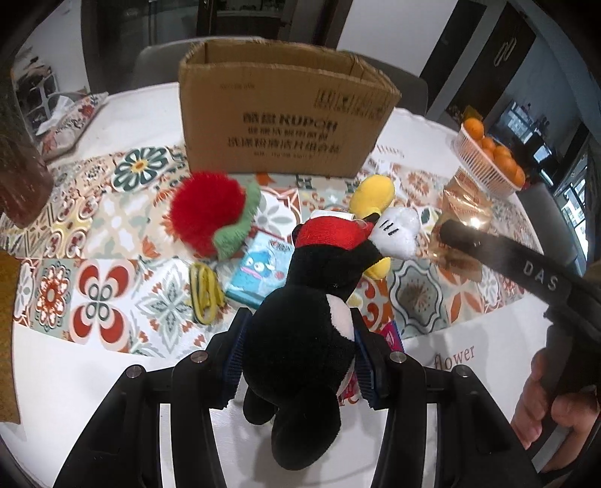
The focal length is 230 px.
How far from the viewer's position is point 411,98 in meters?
0.55

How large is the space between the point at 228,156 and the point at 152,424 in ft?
0.87

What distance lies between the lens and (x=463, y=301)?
10.44 inches

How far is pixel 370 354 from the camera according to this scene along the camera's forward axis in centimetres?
7.8

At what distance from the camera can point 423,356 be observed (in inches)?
8.61

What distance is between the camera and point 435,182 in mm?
379

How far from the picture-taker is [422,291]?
0.26 m

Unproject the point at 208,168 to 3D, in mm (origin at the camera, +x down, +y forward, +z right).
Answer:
(-108, 258, -111)

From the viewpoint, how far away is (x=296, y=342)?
8.3 centimetres

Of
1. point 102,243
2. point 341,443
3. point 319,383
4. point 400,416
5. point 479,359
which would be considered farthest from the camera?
point 479,359

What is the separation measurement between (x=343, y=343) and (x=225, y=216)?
0.465 ft

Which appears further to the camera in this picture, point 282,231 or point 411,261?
point 411,261

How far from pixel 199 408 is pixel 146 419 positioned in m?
0.02

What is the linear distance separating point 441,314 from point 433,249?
0.15m

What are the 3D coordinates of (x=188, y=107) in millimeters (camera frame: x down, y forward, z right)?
(-145, 175, -108)

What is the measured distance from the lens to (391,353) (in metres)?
0.07

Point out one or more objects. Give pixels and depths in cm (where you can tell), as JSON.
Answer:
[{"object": "packet", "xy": [464, 204], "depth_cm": 14.2}, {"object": "open cardboard box", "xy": [285, 112], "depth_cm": 20.3}, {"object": "yellow band", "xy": [204, 293]}, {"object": "black plush mouse", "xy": [311, 322], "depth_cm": 8.6}, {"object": "blue tissue pack", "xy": [259, 270], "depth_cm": 19.9}]

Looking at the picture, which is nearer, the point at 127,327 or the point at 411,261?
the point at 127,327
